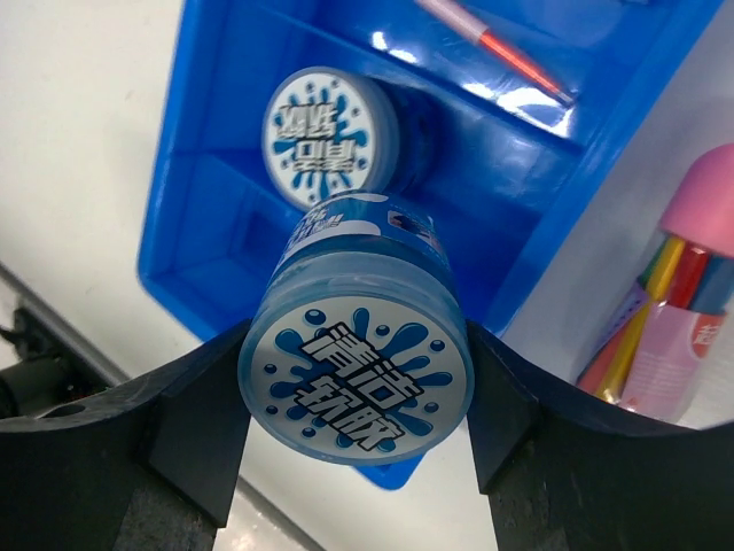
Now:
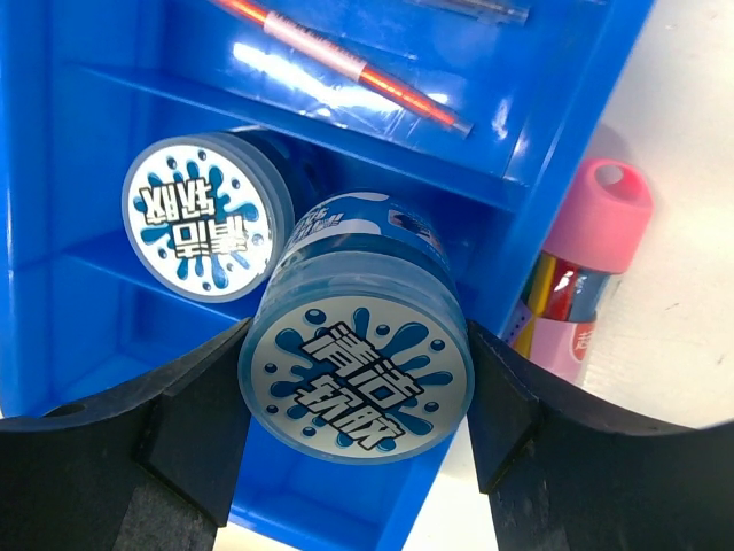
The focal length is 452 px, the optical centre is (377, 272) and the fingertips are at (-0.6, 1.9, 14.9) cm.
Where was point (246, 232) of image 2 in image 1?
[354, 155]
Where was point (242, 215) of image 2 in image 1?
[355, 140]
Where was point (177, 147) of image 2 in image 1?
[317, 74]
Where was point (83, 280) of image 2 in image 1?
[217, 186]
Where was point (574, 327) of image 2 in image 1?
[696, 318]
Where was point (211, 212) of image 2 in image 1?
[331, 134]
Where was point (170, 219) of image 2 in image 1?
[297, 136]
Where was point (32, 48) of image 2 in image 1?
out of view
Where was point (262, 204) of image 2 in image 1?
[373, 134]
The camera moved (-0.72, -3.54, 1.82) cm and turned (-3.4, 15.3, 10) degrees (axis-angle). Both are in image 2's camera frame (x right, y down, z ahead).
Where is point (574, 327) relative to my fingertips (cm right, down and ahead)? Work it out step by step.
Match in image 1: (696, 318)
Lens distortion: small
With the camera's turn undone = (696, 318) rotated by (3.4, -15.3, -10) degrees = (541, 248)
Disparity in y = 248 - 327 = -79 px
Pixels from centre = 248 - 272 = -24 px
Depth = (focal length * move down - pixels from centre * move ahead) / disparity = (452 * (-3.54) - (-24) * 1.82) / (-79) = (-1600.08 - (-43.68)) / (-79) = -1556.4 / (-79) = 19.7 cm
Right of the camera = (x - centre x) * depth / focal length = (574 - 377) * 19.7 / 452 = 8.6 cm
Down from the camera = (y - centre y) * depth / focal length = (327 - 272) * 19.7 / 452 = 2.4 cm
From the fingertips = (right, down, depth) - fingertips = (8.6, 2.4, 19.7) - (-0.6, 1.9, 14.9) = (9.2, 0.5, 4.8) cm
Between the fingers? no
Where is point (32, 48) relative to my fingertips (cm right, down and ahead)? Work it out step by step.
Match in image 1: out of view, so can't triangulate
Depth ≈ 15.5 cm
Right of the camera ≈ -12.0 cm
Down from the camera ≈ -7.8 cm
From the fingertips = (right, down, depth) - fingertips = (-12.0, -7.8, 15.5) - (-0.6, 1.9, 14.9) = (-11.4, -9.7, 0.6) cm
Between the fingers? no
